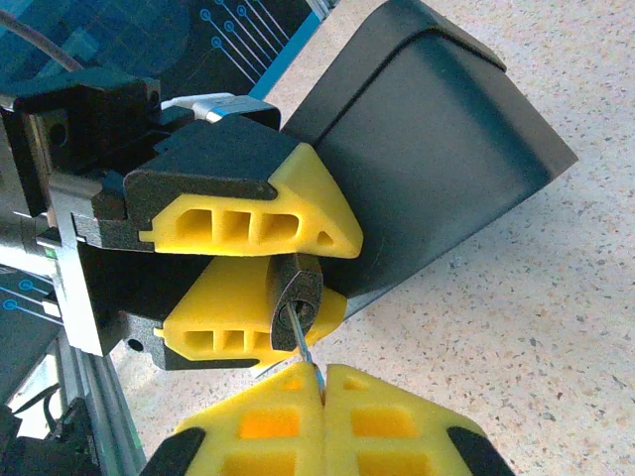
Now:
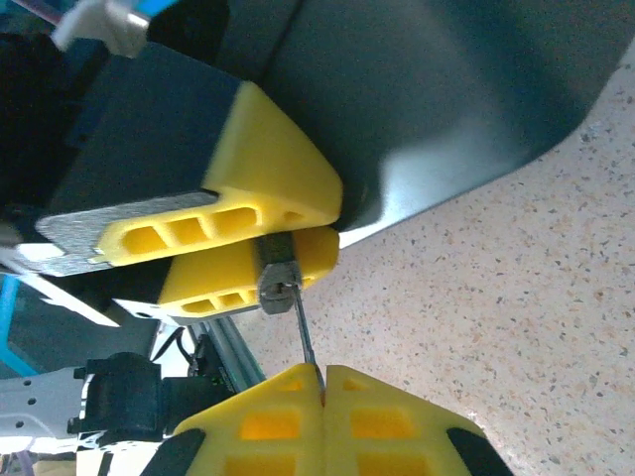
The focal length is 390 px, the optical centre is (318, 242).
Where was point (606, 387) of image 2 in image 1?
hidden
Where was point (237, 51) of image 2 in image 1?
moved
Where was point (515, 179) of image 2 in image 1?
[403, 287]
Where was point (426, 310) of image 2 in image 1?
hidden
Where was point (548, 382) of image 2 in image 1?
hidden
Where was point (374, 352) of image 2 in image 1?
hidden
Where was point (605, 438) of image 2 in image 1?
out of view
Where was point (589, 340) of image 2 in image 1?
hidden
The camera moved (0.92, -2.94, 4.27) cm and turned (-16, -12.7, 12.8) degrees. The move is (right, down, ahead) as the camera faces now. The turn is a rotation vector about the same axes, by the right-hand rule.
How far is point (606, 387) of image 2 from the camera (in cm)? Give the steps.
Same point in image 1: hidden, so can't triangulate
Depth ≈ 16.6 cm
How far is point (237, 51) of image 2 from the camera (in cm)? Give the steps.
Same point in image 1: it moved, so can't triangulate
Depth ≈ 10.4 cm
